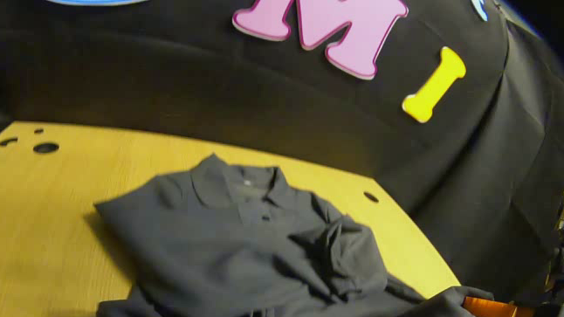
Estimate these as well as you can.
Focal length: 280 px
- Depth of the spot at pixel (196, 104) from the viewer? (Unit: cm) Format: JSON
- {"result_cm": 57.8}
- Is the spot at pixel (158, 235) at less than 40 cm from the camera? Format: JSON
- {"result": true}
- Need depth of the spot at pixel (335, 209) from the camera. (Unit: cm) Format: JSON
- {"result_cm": 60.5}
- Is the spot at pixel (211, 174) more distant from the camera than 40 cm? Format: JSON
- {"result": true}
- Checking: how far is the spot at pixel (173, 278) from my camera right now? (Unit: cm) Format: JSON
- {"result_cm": 22.5}
